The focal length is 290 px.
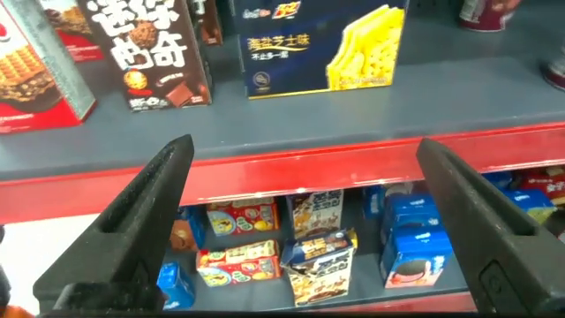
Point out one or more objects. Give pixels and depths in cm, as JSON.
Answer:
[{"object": "dark blue cracker box", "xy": [318, 49], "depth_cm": 27.3}, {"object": "brown chocolate box", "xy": [146, 53], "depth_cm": 24.3}]

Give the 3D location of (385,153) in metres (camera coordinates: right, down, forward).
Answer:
(0.089, -0.009, 0.247)

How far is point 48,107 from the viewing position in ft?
0.880

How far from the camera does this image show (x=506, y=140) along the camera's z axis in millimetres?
255

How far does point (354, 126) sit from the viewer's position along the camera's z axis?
10.41 inches

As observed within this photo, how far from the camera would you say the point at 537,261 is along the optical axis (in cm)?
7.1

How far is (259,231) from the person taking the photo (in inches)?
23.54

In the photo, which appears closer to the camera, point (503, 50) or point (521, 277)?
point (521, 277)

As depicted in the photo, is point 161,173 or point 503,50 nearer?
point 161,173

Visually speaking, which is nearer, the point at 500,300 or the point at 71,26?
the point at 500,300

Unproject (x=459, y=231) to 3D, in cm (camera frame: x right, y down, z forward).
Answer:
(5.9, 2.3, 9.5)

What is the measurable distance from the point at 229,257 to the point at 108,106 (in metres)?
0.314

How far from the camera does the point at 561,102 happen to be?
28.9cm

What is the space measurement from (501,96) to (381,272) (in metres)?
0.367

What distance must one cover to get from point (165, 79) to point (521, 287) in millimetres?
278

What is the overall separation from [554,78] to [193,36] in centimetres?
37.2

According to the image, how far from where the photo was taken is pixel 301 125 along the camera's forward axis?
268 millimetres

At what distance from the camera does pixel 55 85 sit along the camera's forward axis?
0.258m
